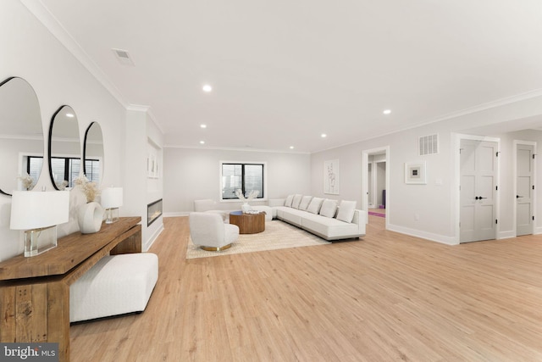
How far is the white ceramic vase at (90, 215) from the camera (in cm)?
219.5
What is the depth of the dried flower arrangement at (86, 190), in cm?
237.5
